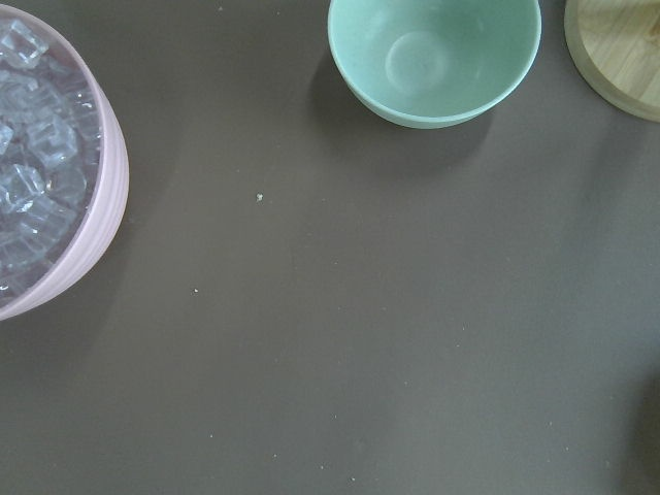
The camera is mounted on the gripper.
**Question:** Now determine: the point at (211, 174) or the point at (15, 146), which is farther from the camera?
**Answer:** the point at (211, 174)

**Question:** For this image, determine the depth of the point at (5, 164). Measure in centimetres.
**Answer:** about 30.1 centimetres

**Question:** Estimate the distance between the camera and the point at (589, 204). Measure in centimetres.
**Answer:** about 33.7 centimetres

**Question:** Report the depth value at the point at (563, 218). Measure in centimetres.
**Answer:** about 33.7 centimetres

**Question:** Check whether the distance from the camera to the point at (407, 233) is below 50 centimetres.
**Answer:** yes

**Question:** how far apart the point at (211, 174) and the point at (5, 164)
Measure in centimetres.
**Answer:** about 13.0 centimetres

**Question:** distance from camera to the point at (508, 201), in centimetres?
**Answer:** about 34.1 centimetres

